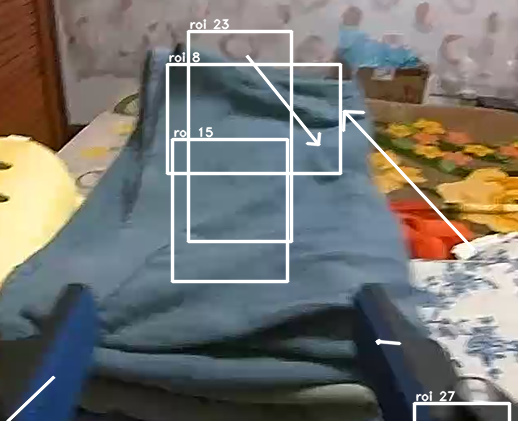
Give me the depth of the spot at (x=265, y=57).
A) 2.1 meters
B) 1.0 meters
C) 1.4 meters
A
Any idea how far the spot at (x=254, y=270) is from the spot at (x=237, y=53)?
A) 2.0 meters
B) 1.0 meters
A
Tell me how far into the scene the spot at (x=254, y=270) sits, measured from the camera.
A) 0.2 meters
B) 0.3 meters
A
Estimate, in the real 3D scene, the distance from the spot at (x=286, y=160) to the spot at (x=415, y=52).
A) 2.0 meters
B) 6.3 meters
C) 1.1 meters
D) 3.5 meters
A
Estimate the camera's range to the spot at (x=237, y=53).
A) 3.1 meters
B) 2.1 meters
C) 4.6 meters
B
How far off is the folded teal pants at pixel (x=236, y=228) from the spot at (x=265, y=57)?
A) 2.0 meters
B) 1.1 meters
A
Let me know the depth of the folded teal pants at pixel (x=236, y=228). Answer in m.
0.2 meters.
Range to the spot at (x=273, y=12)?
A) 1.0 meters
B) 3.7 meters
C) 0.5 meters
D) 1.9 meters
D
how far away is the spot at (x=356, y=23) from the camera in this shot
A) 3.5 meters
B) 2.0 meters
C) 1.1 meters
B
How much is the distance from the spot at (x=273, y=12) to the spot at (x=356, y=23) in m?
0.3 meters.
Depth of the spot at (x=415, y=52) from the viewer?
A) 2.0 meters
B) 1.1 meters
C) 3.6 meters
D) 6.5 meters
A
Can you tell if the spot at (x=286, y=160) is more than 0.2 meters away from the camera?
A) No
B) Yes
B
